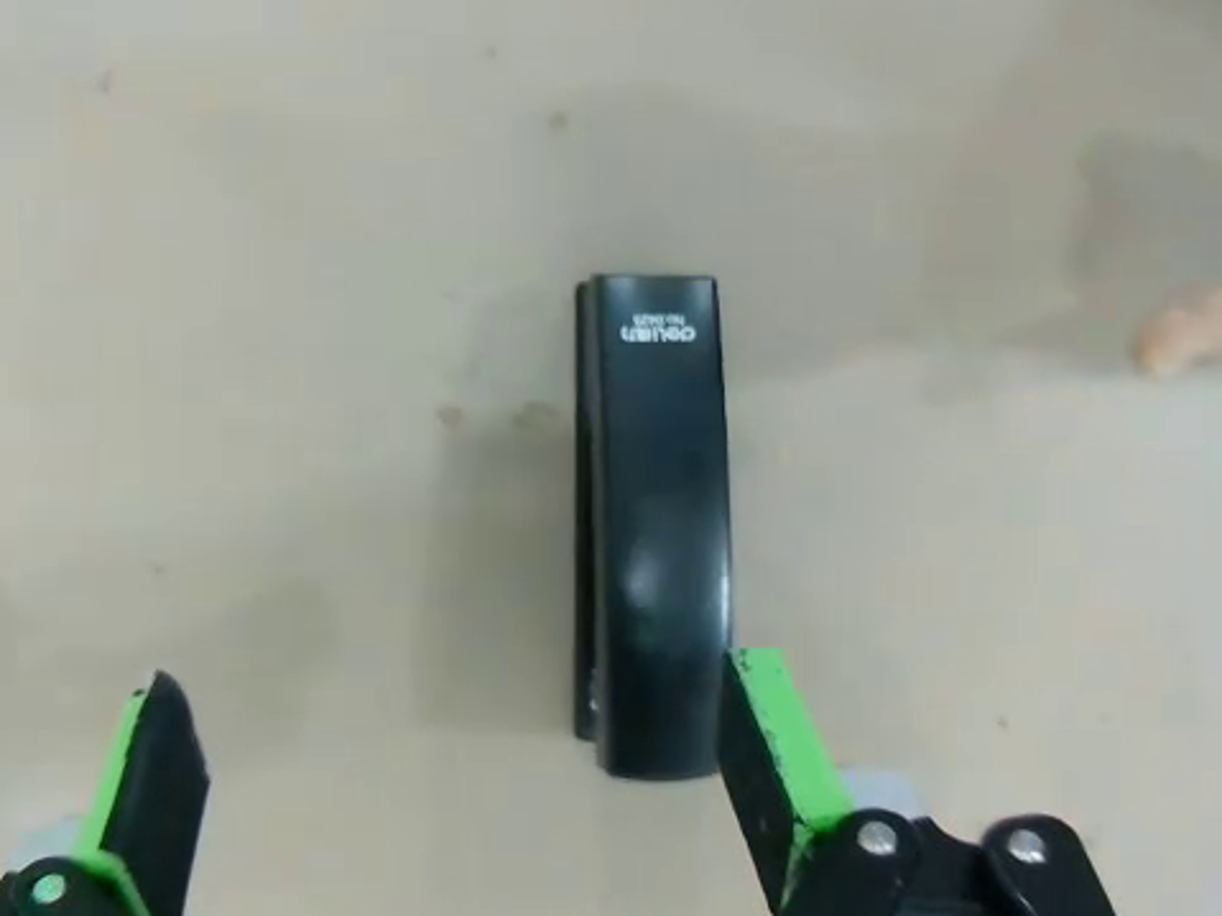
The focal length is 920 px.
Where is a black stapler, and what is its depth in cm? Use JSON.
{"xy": [651, 549], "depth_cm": 19.1}
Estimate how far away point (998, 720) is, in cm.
24.5
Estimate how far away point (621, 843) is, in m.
0.24
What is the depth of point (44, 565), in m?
0.23
